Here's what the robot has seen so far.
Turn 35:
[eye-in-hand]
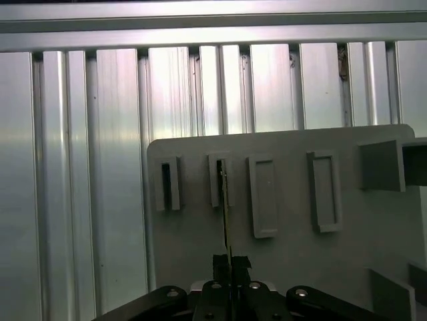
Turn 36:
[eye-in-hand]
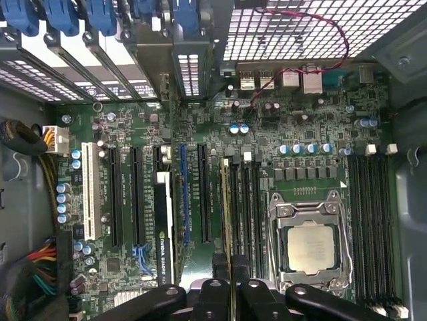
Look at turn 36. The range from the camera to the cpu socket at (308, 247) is 242mm.
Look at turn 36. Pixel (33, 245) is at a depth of 212mm.
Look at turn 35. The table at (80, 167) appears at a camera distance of 200mm.
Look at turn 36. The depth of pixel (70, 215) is 239mm.
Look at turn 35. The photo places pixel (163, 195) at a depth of 174mm.
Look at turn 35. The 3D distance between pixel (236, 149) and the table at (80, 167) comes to 118mm.
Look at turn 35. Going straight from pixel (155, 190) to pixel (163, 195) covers 6mm.
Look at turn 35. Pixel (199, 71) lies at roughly 211mm from the camera.
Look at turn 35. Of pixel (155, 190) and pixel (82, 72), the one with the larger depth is pixel (82, 72).
